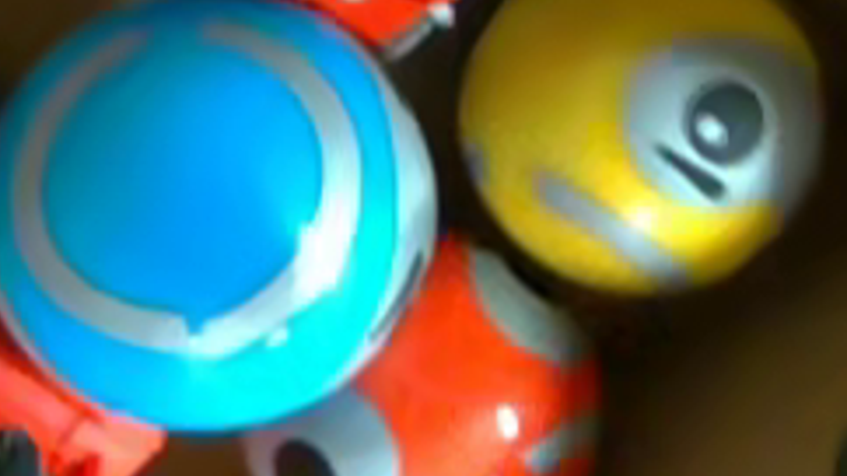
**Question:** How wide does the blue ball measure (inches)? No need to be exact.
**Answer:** 2 inches

